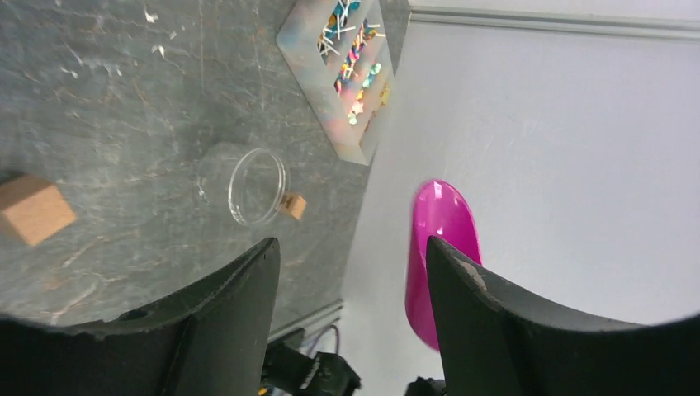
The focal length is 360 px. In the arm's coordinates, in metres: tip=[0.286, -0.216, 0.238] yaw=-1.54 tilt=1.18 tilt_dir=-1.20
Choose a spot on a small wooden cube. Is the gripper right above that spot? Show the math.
Small wooden cube: pixel (37, 214)
Where the gripper would land: (25, 152)
Gap right in the image ≈ -0.021 m, ignoring height (the point only appears right of the landing spot because of the viewpoint)
Gap up in the image ≈ -0.026 m
Image right, in the arm's axes = (cos(yaw), sin(yaw)) = (cos(-1.54), sin(-1.54)) = (0.031, -1.000)
Image up, in the arm's axes = (-sin(yaw), cos(yaw)) = (1.000, 0.031)
Move = gap right × image right + gap up × image up = -0.021 × (0.031, -1.000) + (-0.026) × (1.000, 0.031) = (-0.027, 0.020) m
Goal = tip + move = (0.286, -0.216) + (-0.027, 0.020) = (0.259, -0.196) m
Distance to move = √((-0.027)² + 0.020²) = 0.034 m
Lined up (within 0.02 m)? 0.034 ≥ 0.02, so no
